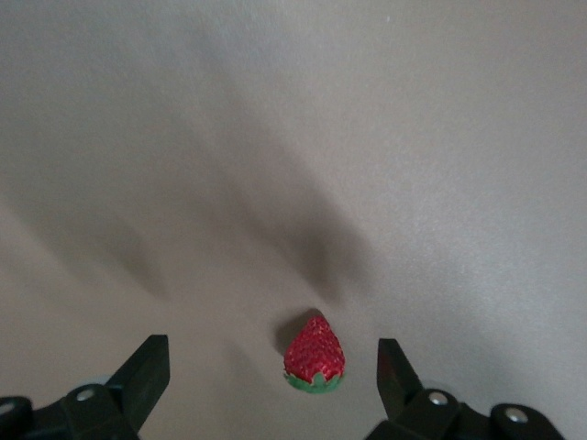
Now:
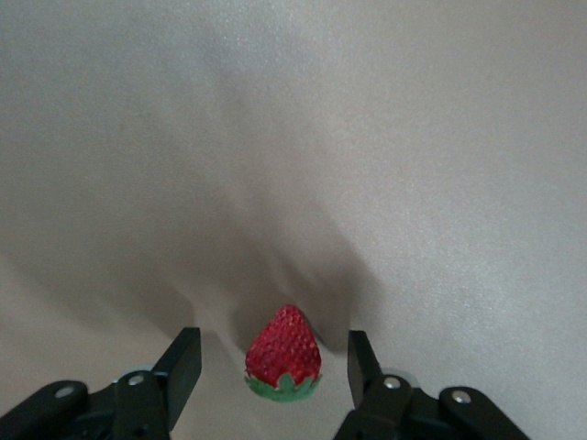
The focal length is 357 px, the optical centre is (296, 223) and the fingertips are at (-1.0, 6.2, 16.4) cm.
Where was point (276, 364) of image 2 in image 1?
[311, 366]
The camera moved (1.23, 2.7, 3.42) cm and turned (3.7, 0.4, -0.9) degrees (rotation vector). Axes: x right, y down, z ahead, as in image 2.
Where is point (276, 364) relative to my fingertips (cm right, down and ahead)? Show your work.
Match in image 1: (311, 366)
Lens distortion: small
Corrected for the turn = (311, 366) rotated by (-3.7, -0.4, 0.9) degrees = (306, 394)
Disparity in x = 306 - 276 = 30 px
Pixels from centre = 306 - 296 = 10 px
Depth = (focal length * move right - pixels from centre * move ahead) / disparity = (357 * 1.23 - 10 * 3.42) / 30 = (439.11 - 34.2) / 30 = 404.91 / 30 = 13.5 cm
Right of the camera = (x - centre x) * depth / focal length = (276 - 296) * 13.5 / 357 = -0.8 cm
Down from the camera = (y - centre y) * depth / focal length = (364 - 223) * 13.5 / 357 = 5.3 cm
Offset = (right, down, depth) - fingertips = (-0.8, 5.3, 13.5) - (-1.0, 6.2, 16.4) = (0.2, -0.9, -2.9) cm
Is that point where the fingertips would close? maybe
